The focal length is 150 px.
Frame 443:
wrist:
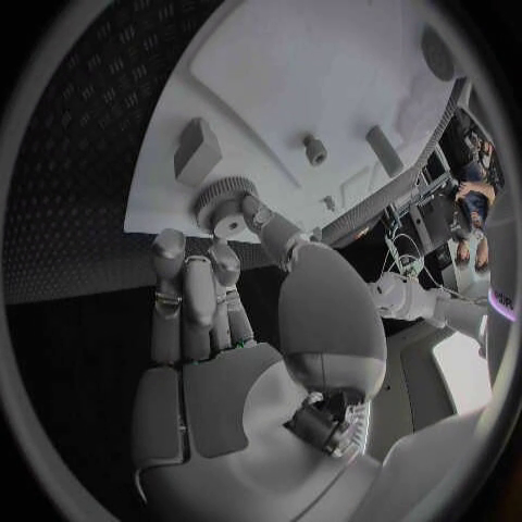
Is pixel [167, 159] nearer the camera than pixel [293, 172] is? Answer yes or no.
yes
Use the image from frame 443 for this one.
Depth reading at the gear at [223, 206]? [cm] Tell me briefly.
The gear at [223, 206] is at a depth of 11.5 cm.
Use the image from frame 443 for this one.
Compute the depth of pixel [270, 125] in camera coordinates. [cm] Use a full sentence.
Relative to the camera, pixel [270, 125] sits at a depth of 6.7 cm.
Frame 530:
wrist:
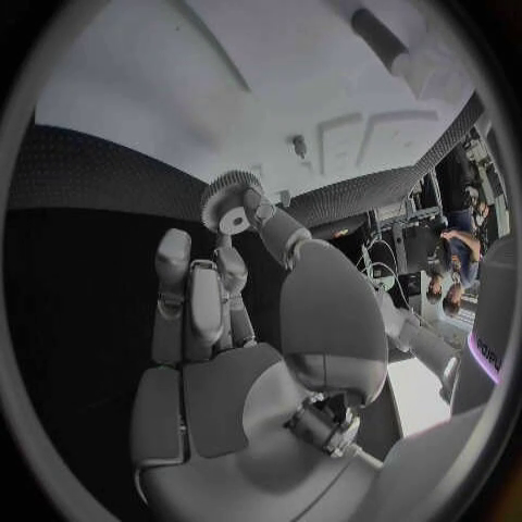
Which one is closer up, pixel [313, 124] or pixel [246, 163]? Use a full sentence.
Of pixel [313, 124] and pixel [246, 163], nearest the camera position is pixel [313, 124].
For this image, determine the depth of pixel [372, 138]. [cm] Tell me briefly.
The range from the camera to pixel [372, 138] is 13.3 cm.
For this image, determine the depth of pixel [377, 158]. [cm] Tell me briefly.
From the lens, pixel [377, 158] is about 17.5 cm away.
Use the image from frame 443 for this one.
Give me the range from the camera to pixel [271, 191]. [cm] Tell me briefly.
The camera is separated from pixel [271, 191] by 14.4 cm.
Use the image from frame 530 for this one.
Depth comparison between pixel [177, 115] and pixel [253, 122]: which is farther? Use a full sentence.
Of pixel [177, 115] and pixel [253, 122], the more distant from the viewpoint is pixel [253, 122].
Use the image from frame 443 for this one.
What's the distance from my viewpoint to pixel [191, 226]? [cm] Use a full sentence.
Relative to the camera, pixel [191, 226] sits at a depth of 13.9 cm.
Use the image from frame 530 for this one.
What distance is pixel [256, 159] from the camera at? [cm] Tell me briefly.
Measured from the camera, pixel [256, 159] is 17.1 cm away.
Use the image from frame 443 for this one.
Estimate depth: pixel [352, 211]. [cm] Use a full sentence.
The distance between the camera and pixel [352, 211] comes out to 35.9 cm.
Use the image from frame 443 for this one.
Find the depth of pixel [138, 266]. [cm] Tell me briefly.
The z-distance from the camera to pixel [138, 266] is 15.8 cm.
